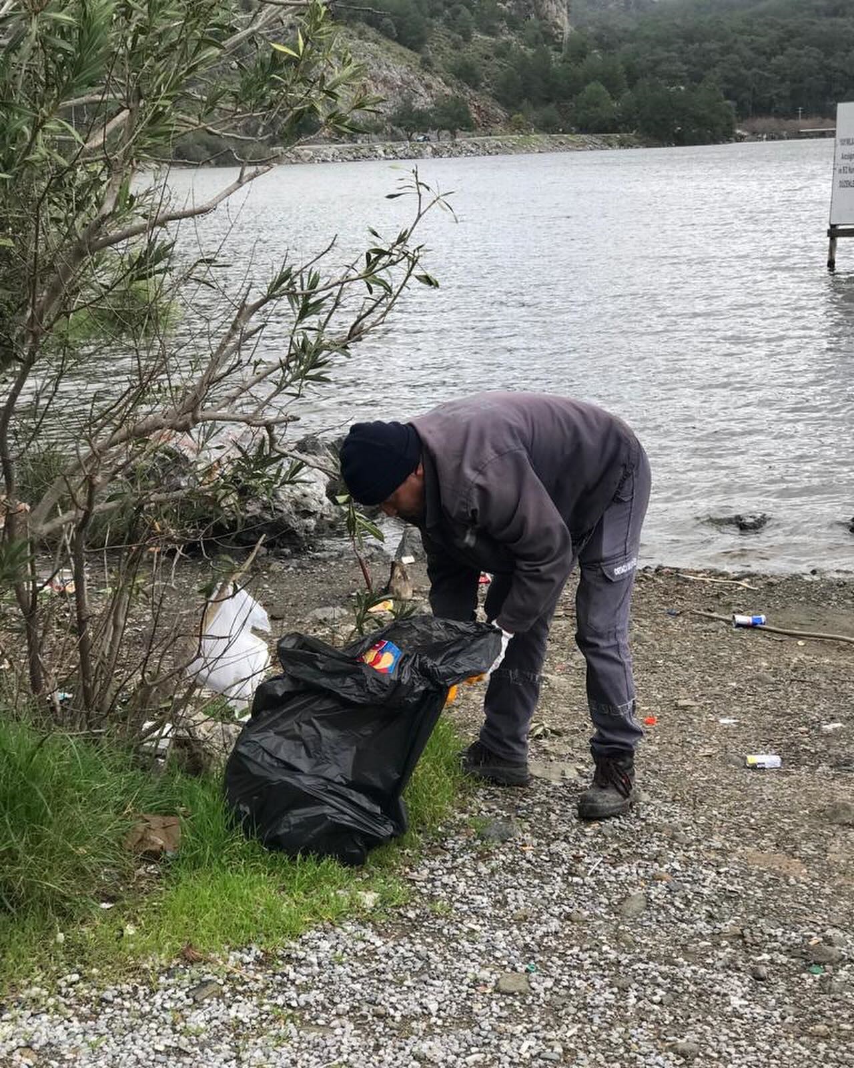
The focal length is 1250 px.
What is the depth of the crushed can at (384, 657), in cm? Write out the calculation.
Endpoints: (364, 652), (394, 672)
True size ≈ 12.9 cm
Size in the image = √((394 - 364)² + (672 - 652)²) = 36 px
Depth = focal length × true size / size in the image = 1250 × 12.9 / 36 = 447.9 cm
